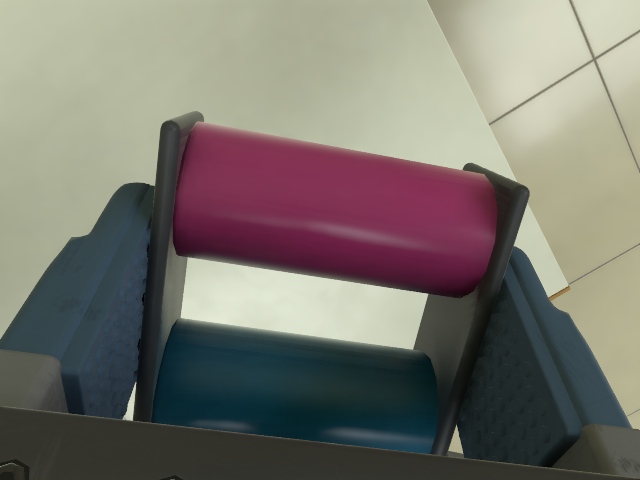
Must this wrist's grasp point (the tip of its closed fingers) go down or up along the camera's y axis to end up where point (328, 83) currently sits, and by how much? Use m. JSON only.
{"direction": "up", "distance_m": 0.093}

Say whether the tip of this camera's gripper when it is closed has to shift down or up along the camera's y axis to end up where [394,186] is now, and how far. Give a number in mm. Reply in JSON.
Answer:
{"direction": "up", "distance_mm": 20}

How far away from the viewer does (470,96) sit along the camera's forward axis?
0.908ft

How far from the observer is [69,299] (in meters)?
0.08

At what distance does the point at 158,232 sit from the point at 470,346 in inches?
2.94

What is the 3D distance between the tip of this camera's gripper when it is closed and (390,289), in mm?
185

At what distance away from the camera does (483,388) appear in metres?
0.11

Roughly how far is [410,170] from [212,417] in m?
0.07

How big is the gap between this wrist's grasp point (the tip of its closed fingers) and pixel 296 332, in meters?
0.19

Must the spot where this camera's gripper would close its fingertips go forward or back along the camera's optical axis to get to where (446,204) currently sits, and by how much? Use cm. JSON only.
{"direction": "back", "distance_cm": 2.1}

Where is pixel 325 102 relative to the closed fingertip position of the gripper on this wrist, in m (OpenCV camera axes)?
(0.004, -0.083, 0.141)

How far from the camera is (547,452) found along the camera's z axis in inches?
3.47

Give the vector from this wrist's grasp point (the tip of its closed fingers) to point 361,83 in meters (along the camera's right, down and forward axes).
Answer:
(0.023, -0.093, 0.139)

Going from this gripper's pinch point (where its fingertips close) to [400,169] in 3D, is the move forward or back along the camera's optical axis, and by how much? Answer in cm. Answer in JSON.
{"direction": "back", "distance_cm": 1.8}

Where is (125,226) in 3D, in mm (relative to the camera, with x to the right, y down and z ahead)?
(-39, -3, 100)

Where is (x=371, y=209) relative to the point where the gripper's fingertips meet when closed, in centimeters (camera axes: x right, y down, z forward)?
(1.2, -1.5, -2.3)

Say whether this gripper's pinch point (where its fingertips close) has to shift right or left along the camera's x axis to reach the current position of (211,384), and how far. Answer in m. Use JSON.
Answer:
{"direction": "left", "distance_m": 0.025}

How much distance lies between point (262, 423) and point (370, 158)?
0.07m

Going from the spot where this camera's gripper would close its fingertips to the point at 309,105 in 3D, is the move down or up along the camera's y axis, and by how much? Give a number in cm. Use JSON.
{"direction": "up", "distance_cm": 8.2}

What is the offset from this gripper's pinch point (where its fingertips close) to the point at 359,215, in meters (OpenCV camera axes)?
(0.009, -0.014, -0.024)
